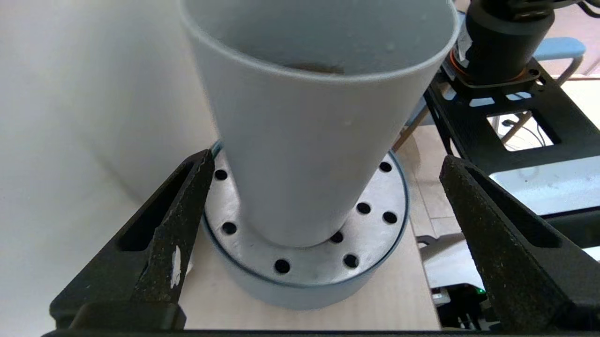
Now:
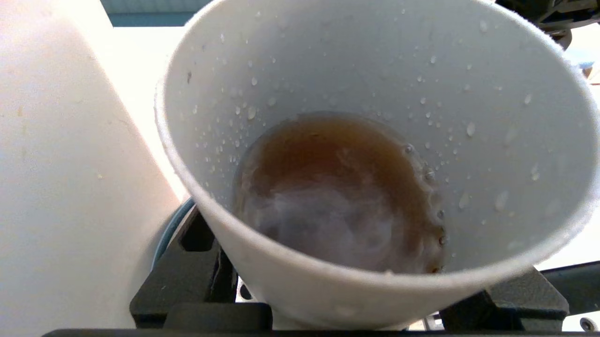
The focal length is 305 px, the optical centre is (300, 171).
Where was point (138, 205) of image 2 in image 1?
[190, 132]
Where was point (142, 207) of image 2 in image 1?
[192, 135]
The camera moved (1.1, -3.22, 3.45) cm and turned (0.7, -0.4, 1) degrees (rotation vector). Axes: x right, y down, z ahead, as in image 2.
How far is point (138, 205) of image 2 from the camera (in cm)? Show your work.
Match in image 1: (190, 132)
Lens distortion: small
With the camera's turn undone = (190, 132) rotated by (-0.7, 0.4, -1) degrees = (192, 138)
Disparity in y = 138 - 205 = -67 px
Pixels from centre = 138 - 171 = -33 px
Depth = (focal length * move down - pixels from centre * move ahead) / disparity = (305 * (-3.22) - (-33) * 3.45) / (-67) = (-982.1 - (-113.85)) / (-67) = -868.25 / (-67) = 13.0 cm
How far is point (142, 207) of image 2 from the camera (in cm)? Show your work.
Match in image 1: (192, 135)
Lens distortion: small
With the camera's turn undone = (192, 135) rotated by (-0.7, 0.4, -1) degrees = (194, 141)
Disparity in y = 141 - 207 = -66 px
Pixels from centre = 141 - 171 = -30 px
Depth = (focal length * move down - pixels from centre * move ahead) / disparity = (305 * (-3.22) - (-30) * 3.45) / (-66) = (-982.1 - (-103.5)) / (-66) = -878.6 / (-66) = 13.3 cm
